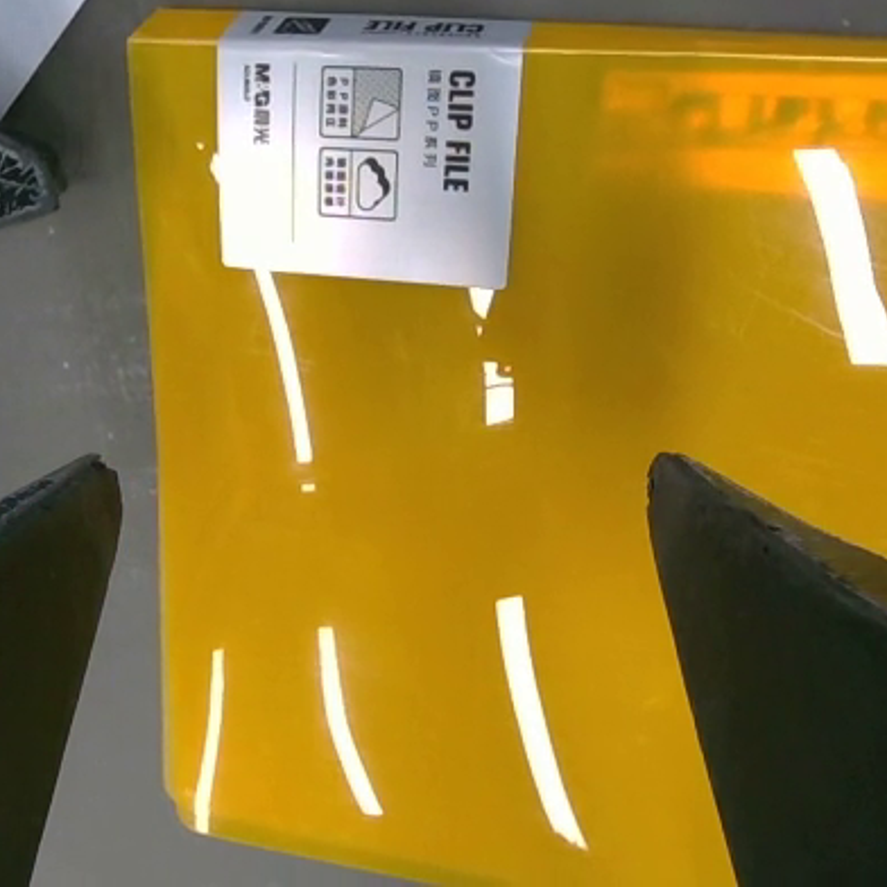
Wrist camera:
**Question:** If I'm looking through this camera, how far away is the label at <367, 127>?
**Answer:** 20.3 cm.

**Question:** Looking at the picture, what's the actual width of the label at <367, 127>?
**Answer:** 7.0 cm.

